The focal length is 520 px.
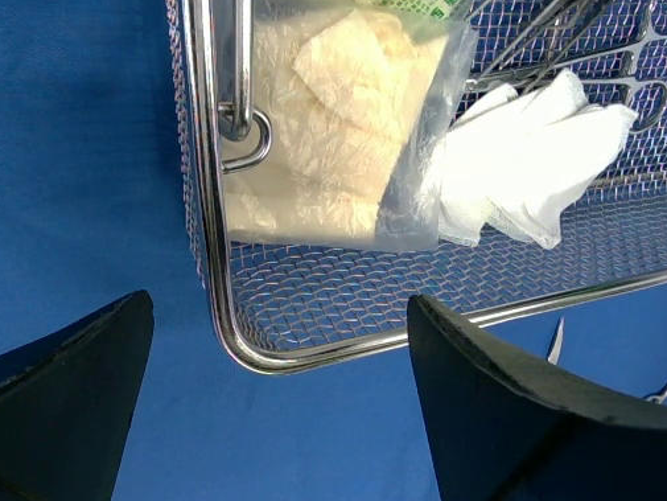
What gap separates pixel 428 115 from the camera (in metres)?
0.195

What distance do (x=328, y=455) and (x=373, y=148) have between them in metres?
0.192

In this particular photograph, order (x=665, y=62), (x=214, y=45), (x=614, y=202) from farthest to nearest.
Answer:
(x=614, y=202)
(x=665, y=62)
(x=214, y=45)

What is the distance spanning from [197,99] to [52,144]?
0.080m

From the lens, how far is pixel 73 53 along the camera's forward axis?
0.156 m

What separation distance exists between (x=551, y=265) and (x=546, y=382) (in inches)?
6.12

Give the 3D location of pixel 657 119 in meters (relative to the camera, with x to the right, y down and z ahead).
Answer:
(0.164, -0.067, 0.272)

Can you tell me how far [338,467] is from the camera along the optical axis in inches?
12.15

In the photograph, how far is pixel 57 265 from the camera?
0.184 metres

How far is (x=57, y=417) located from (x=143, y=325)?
4.9 cm

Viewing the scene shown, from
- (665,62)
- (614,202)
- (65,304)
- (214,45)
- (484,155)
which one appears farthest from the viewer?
(614,202)

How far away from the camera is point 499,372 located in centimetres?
9.1

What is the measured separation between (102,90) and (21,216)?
5.2cm

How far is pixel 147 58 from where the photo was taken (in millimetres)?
166

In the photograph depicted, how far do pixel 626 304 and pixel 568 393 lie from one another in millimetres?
318

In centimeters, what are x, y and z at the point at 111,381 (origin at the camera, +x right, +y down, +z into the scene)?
(-5.0, 2.9, 11.4)

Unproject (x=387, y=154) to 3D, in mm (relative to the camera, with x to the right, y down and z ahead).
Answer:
(19, -35, 190)

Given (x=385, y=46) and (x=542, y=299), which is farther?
(x=542, y=299)

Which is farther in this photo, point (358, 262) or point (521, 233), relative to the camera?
point (521, 233)

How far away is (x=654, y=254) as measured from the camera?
0.244m

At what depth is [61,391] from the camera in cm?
9.0

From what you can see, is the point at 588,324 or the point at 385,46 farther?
the point at 588,324

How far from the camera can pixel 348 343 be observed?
0.171 meters
